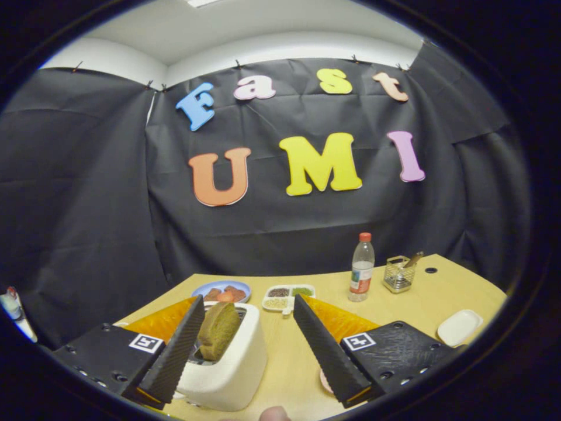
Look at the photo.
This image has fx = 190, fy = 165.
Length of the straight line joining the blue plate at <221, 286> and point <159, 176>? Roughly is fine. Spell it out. six hundred eighty-five millimetres
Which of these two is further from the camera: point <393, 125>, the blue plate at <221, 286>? point <393, 125>
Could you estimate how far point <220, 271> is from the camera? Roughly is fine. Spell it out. eight hundred sixty-two millimetres
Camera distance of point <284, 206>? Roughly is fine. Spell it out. eight hundred sixty-five millimetres
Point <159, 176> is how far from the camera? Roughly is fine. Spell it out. seven hundred ninety-nine millimetres
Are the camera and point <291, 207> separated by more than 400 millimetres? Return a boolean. true
